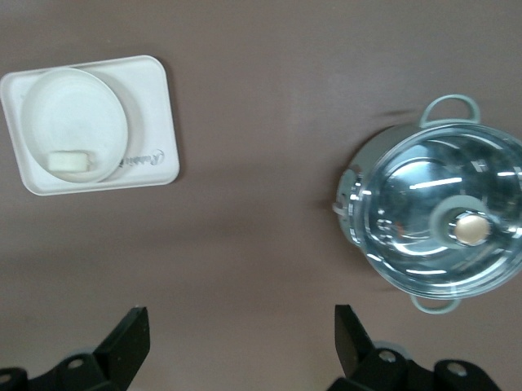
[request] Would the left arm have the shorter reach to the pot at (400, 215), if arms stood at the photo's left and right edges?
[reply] No.
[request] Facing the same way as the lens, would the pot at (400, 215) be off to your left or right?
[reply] Right.
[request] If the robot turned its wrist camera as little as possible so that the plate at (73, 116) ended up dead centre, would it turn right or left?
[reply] Left.
